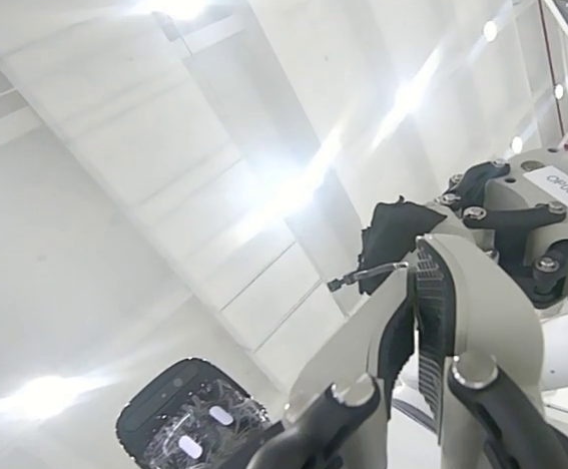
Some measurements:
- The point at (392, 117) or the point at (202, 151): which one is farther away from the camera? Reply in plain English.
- That would be the point at (392, 117).
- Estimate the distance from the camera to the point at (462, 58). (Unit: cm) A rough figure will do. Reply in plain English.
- Approximately 512 centimeters.
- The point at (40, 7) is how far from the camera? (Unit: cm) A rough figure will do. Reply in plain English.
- It's about 313 centimeters away.
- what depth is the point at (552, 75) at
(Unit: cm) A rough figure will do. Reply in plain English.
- That's 600 centimeters.
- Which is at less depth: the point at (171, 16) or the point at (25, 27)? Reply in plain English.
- Pretty sure it's the point at (25, 27).
